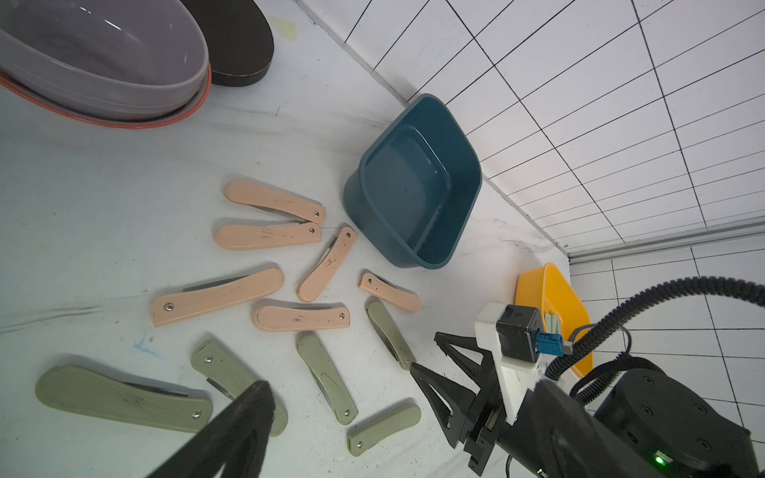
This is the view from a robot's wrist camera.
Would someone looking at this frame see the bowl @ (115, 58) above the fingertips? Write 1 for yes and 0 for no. 1.
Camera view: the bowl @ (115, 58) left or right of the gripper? With the gripper as reference, the bowl @ (115, 58) sits to the left.
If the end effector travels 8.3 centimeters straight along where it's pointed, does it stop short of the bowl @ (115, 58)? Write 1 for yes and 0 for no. 1
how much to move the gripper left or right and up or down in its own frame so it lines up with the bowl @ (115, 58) The sideways and vertical offset from the gripper's axis to the bowl @ (115, 58) is 21.2 centimeters left and 11.1 centimeters up.
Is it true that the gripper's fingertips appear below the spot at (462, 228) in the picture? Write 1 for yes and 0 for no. 1.
